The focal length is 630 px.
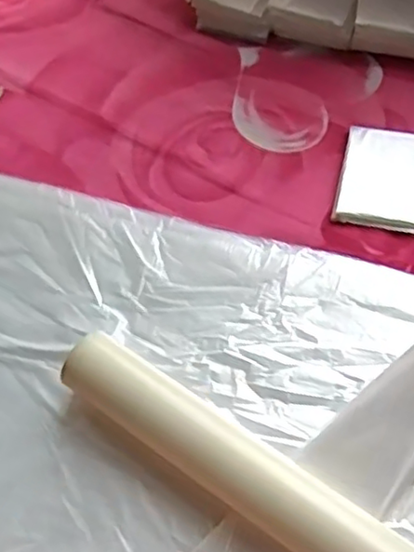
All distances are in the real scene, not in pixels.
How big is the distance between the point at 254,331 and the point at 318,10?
0.27 m

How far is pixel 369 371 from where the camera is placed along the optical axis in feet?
1.28

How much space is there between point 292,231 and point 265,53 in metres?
0.17

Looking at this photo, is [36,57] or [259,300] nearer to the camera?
[259,300]

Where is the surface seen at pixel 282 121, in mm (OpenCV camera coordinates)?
(59, -120, 498)

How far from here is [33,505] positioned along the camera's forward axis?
36.9 cm

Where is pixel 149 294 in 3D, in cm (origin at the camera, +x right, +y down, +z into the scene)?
(-3.9, 1.3, 43.0)

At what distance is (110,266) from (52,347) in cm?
6.7

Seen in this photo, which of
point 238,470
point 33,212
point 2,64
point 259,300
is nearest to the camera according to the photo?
point 238,470

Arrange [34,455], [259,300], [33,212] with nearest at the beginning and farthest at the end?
[34,455]
[259,300]
[33,212]

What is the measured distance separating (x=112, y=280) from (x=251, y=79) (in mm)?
207

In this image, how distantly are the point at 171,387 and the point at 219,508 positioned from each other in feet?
0.25

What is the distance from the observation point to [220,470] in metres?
0.34

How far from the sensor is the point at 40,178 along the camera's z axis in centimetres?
49.2

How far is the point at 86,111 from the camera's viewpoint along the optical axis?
1.701ft

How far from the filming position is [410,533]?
344mm

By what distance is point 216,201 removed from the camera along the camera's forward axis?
0.47m

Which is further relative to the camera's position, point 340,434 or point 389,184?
point 389,184

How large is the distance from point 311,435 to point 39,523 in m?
0.17

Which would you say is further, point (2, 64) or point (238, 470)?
point (2, 64)

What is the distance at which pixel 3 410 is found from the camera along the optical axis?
39.7 centimetres

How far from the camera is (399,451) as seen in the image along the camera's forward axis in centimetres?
35.5

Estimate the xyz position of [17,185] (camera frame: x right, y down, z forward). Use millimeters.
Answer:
(-137, -65, 474)
